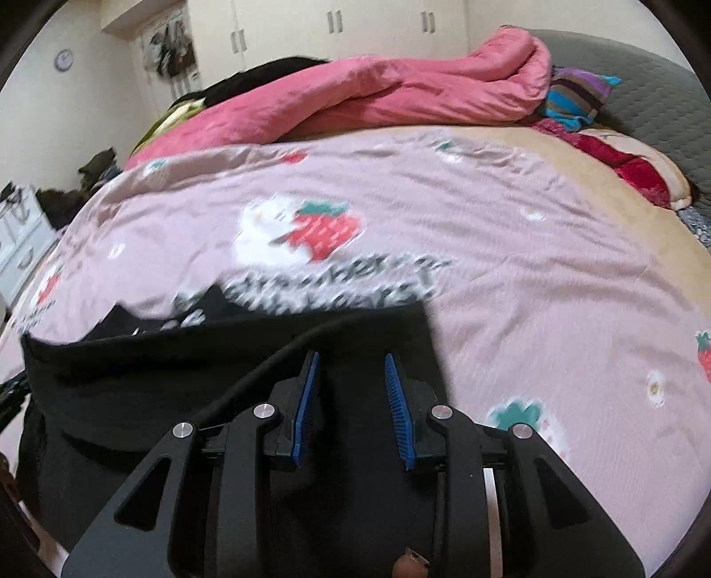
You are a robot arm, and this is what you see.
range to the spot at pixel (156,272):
26.1cm.
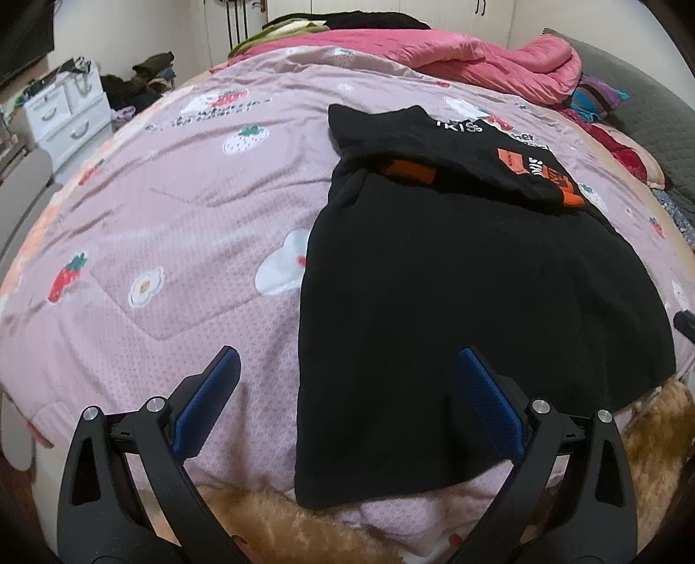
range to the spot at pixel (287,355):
14.0cm.
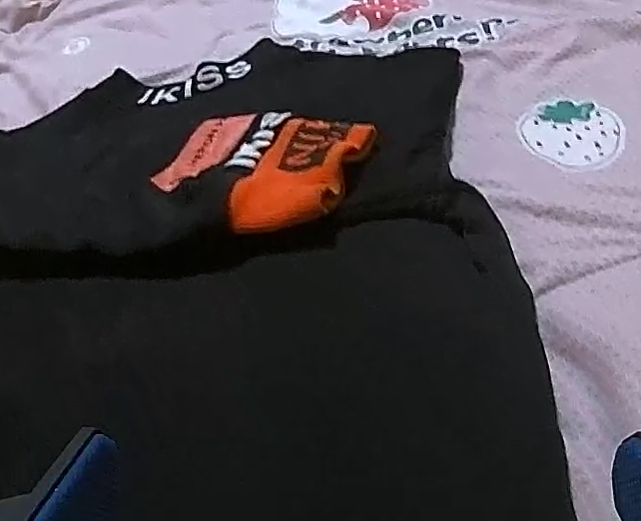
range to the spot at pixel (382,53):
43.6cm.
